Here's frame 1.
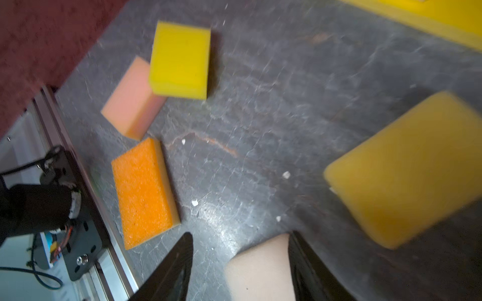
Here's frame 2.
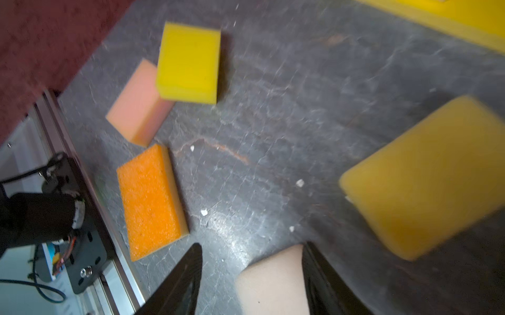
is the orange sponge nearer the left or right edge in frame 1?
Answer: Left
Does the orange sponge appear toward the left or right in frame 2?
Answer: Left
